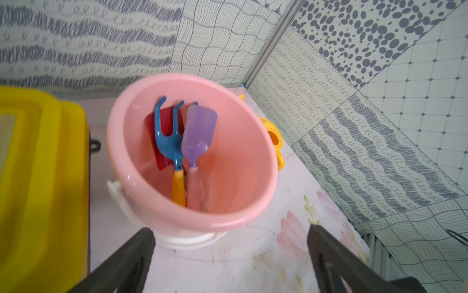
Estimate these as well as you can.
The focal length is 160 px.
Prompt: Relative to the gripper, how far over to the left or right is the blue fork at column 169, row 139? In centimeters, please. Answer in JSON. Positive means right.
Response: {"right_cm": -9.6}

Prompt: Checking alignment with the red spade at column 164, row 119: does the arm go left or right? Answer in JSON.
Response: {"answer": "left"}

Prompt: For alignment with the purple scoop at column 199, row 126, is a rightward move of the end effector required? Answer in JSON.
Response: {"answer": false}

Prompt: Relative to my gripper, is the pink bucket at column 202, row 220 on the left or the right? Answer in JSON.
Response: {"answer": "left"}

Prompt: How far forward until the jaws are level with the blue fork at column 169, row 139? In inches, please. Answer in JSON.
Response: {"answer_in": 6.7}

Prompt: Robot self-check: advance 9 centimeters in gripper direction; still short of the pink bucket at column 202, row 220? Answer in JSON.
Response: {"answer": false}

